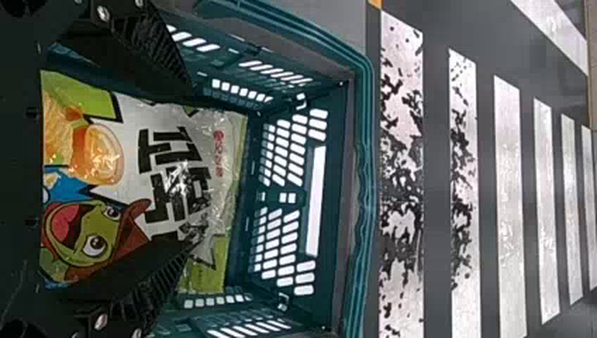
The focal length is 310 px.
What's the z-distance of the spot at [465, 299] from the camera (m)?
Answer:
2.09
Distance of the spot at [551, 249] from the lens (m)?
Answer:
3.20
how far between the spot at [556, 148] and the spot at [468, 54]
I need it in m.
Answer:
2.17
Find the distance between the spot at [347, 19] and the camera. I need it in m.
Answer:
1.52
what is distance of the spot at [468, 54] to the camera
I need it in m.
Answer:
2.29
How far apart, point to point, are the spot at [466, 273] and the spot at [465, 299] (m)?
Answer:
0.17
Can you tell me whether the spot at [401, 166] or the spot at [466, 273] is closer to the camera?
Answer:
spot at [401, 166]
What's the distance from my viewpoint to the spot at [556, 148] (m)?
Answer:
3.49
